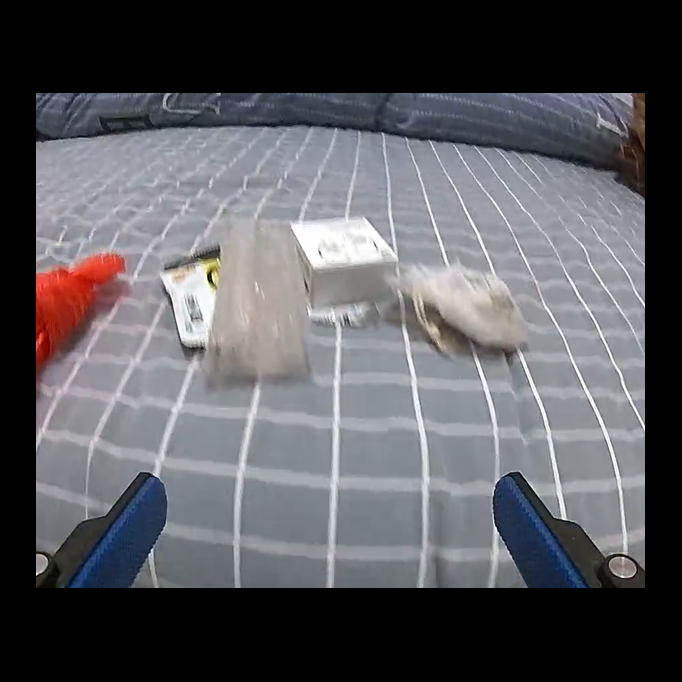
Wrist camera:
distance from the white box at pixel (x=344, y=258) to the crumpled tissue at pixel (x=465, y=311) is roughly 10 centimeters
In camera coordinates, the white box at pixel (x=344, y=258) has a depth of 31 centimeters.
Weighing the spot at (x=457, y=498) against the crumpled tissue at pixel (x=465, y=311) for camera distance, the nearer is the spot at (x=457, y=498).
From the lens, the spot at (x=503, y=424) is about 24 centimeters away.
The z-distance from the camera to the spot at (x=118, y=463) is 21 centimeters.
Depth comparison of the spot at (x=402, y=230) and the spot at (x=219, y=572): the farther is the spot at (x=402, y=230).
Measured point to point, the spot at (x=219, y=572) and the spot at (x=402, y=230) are 36 centimeters apart.
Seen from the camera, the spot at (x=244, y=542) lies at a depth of 19 centimeters.
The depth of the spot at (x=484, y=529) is 20 centimeters.
